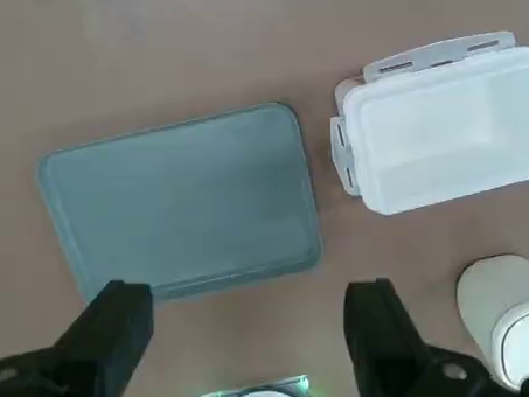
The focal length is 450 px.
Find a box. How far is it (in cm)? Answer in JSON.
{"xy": [449, 134], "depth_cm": 61.6}
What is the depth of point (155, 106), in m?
0.588
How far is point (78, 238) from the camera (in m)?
0.627
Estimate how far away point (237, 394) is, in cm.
72.1
